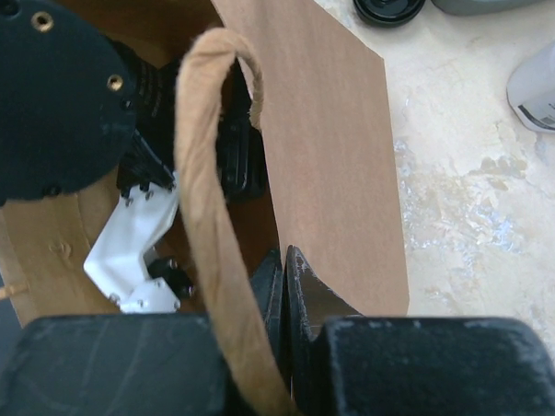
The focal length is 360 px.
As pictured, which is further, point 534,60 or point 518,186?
point 518,186

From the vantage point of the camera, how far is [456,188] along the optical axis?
1.460ft

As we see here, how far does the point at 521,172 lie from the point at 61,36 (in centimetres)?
50.4

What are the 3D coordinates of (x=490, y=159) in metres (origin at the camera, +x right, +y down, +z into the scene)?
(0.268, -0.061, 0.445)

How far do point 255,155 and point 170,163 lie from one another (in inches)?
1.84

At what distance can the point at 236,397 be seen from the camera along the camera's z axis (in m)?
0.042

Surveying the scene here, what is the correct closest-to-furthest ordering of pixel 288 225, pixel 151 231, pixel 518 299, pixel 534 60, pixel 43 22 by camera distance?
pixel 43 22 < pixel 288 225 < pixel 151 231 < pixel 534 60 < pixel 518 299

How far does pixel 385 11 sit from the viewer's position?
437mm

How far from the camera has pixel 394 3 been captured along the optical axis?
0.438m

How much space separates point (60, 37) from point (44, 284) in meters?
0.149

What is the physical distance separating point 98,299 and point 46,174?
13.8cm

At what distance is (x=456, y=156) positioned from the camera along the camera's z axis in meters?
0.447

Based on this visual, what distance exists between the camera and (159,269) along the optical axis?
7.47 inches

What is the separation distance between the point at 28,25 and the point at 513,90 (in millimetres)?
501

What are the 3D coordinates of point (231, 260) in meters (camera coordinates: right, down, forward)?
(-0.008, 0.009, 0.066)

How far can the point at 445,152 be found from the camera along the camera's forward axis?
0.447 m

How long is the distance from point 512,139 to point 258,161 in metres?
0.398

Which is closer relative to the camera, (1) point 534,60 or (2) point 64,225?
(2) point 64,225

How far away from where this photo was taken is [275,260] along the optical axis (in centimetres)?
12.1

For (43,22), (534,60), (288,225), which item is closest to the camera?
(43,22)

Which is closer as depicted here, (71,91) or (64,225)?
(71,91)

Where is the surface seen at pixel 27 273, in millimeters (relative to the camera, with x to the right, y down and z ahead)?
(-130, 34, 190)

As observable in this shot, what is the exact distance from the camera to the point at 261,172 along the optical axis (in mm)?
204
